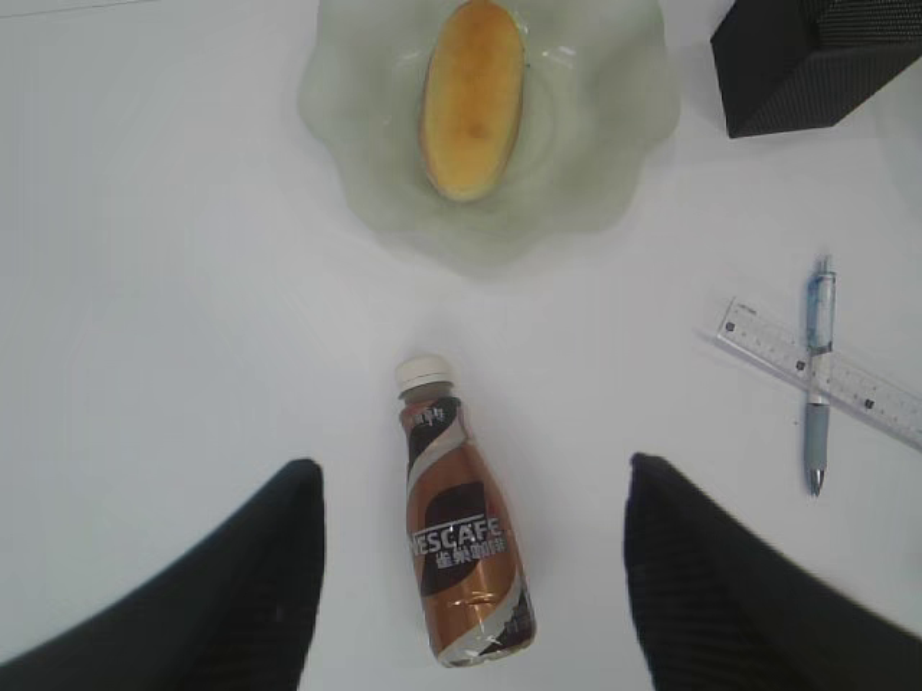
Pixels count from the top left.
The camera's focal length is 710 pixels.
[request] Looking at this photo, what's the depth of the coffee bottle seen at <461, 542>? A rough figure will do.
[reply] 370 millimeters
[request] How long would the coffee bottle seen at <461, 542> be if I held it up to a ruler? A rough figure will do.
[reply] 162 millimeters
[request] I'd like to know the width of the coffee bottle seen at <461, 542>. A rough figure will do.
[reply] 54 millimeters
